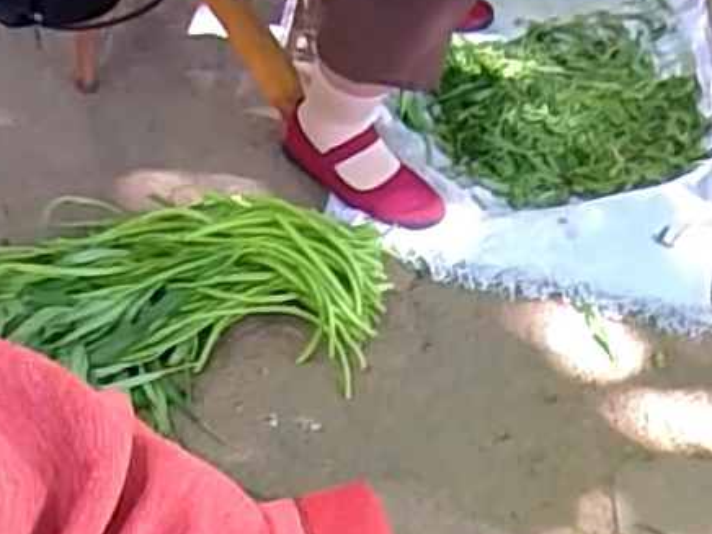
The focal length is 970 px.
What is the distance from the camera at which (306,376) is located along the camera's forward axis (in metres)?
0.966

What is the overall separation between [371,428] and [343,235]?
19.5 cm

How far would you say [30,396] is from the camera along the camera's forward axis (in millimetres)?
336

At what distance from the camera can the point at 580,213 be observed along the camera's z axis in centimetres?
112.1

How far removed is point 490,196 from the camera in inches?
44.28

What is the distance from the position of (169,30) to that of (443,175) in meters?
0.386

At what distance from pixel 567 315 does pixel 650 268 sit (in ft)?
0.395

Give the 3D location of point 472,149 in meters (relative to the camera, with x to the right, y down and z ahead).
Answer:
(0.141, -0.141, 1.158)

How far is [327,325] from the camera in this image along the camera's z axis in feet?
3.189

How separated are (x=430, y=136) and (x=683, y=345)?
383 millimetres

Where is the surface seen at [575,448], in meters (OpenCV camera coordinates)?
(0.216, 0.177, 0.944)

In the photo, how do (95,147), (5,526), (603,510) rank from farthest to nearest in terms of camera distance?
(95,147), (603,510), (5,526)

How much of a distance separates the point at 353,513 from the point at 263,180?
759mm

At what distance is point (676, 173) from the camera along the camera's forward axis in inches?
46.66

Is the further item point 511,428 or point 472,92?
point 472,92

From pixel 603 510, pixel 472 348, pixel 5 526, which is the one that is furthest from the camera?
pixel 472 348

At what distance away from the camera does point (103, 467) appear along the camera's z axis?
0.321 metres

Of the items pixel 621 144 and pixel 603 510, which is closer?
pixel 603 510

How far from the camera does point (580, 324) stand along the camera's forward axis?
103.7 cm

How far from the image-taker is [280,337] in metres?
0.976

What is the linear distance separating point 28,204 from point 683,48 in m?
0.881

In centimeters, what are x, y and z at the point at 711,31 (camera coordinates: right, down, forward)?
(50.2, -33.2, 134.2)
